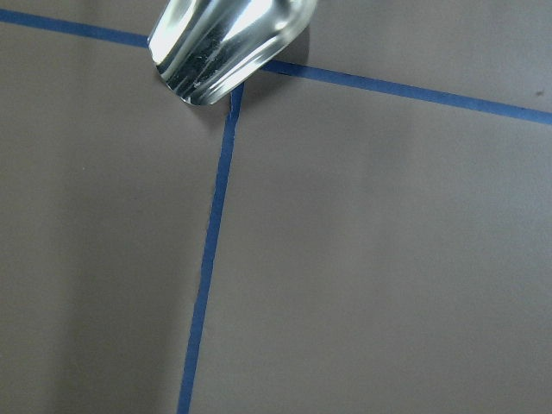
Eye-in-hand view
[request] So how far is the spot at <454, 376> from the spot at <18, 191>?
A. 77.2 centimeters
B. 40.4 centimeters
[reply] B
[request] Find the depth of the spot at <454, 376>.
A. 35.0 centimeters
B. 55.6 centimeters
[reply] A
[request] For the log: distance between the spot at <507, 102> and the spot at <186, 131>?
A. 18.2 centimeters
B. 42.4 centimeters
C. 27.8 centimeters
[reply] C
